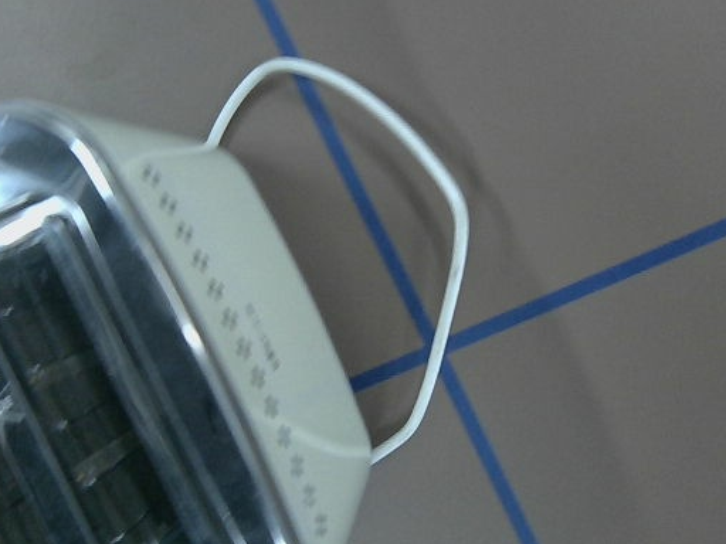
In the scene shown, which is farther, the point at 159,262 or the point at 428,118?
the point at 428,118

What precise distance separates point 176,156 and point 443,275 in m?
0.177

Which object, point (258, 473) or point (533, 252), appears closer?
point (258, 473)

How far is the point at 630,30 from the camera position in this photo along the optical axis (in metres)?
0.374

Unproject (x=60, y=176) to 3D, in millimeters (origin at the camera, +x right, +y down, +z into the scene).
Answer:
(-109, -35, 241)

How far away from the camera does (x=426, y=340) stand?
1.359 feet

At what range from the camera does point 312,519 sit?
0.890ft

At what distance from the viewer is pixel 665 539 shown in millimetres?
404

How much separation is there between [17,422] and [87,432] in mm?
32

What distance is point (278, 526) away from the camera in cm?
24.6

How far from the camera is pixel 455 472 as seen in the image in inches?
16.54

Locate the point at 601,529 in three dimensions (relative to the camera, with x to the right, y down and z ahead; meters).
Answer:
(0.149, 0.160, 0.409)

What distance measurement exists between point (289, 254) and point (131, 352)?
7.18 inches

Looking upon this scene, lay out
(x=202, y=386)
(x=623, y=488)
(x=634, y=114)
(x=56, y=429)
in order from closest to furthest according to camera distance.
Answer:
(x=202, y=386) → (x=56, y=429) → (x=634, y=114) → (x=623, y=488)

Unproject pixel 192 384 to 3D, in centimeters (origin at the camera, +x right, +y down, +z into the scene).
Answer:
(-6.2, 4.1, 24.2)

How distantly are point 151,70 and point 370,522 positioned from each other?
32.4 centimetres

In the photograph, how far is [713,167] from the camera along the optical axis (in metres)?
0.375

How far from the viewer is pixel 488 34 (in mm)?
387

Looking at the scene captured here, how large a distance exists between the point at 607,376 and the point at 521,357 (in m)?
0.053

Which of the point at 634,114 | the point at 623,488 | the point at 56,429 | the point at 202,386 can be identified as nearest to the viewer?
the point at 202,386

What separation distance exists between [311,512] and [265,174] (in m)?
0.220

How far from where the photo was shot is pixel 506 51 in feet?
1.269

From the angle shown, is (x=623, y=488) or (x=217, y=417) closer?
(x=217, y=417)
